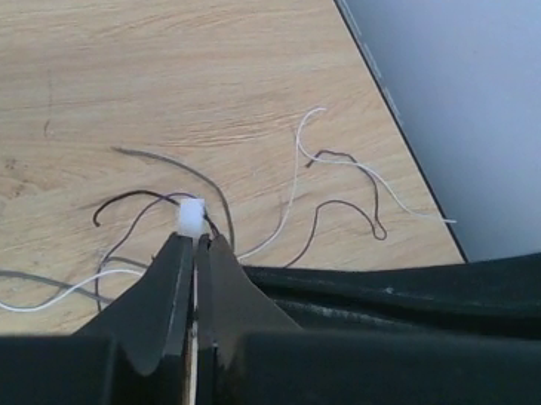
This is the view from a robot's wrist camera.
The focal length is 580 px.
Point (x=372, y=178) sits 64 centimetres from the camera.
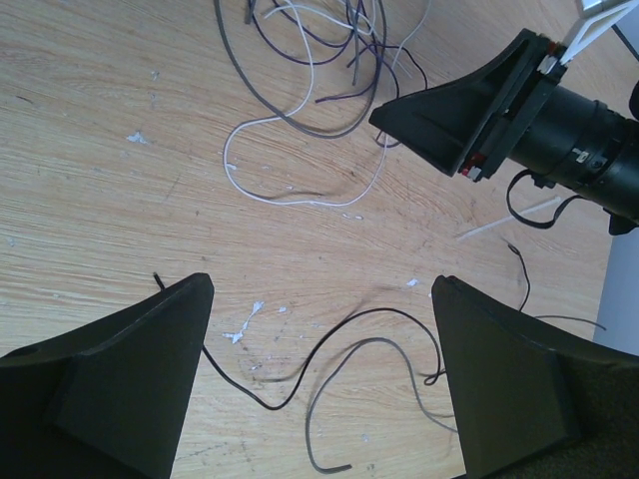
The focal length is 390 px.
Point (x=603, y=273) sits 72 centimetres from the camera.
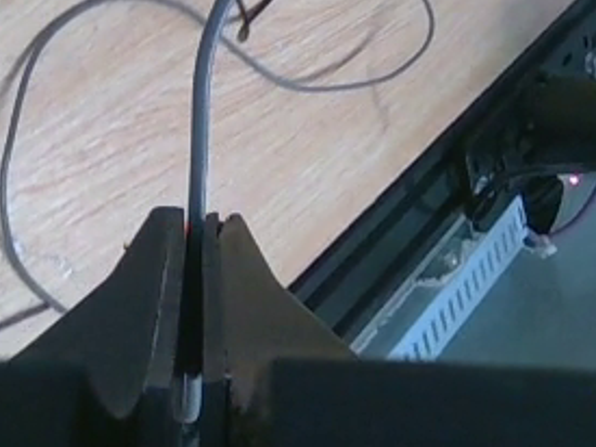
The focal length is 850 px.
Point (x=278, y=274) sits 45 centimetres from the camera.
